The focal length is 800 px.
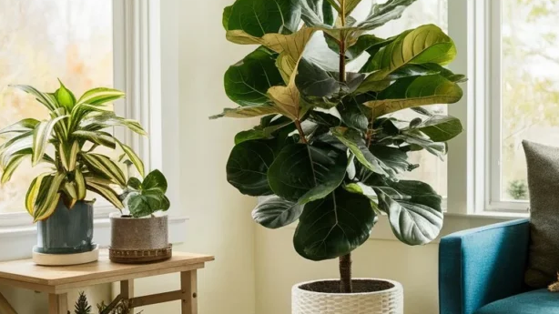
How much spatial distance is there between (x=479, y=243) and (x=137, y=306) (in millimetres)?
1320

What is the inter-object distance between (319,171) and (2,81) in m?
1.27

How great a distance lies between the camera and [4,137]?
311 centimetres

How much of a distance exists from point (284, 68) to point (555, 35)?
1167 millimetres

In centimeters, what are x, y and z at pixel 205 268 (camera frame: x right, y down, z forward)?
(-34, 51, 371)

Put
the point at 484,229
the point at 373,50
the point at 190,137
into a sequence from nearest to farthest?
the point at 484,229
the point at 373,50
the point at 190,137

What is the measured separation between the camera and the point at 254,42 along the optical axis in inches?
111

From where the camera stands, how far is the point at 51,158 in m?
2.87

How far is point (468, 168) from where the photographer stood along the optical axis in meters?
3.25

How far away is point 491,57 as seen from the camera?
3.32m

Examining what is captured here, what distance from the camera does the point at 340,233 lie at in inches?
108

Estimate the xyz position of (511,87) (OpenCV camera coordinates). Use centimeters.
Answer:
(96, -29, 329)

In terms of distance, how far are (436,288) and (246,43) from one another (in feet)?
4.22

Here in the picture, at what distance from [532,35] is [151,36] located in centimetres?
161

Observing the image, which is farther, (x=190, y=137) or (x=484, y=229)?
(x=190, y=137)

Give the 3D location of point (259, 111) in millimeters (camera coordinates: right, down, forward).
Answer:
(-71, -161, 2870)

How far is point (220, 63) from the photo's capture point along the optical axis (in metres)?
3.80

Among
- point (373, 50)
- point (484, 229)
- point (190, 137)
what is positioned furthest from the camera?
point (190, 137)

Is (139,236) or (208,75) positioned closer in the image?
(139,236)

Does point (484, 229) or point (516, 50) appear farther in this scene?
point (516, 50)

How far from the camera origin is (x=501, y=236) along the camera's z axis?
2585mm

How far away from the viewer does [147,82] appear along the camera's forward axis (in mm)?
3544

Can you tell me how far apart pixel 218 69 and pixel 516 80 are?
1366mm
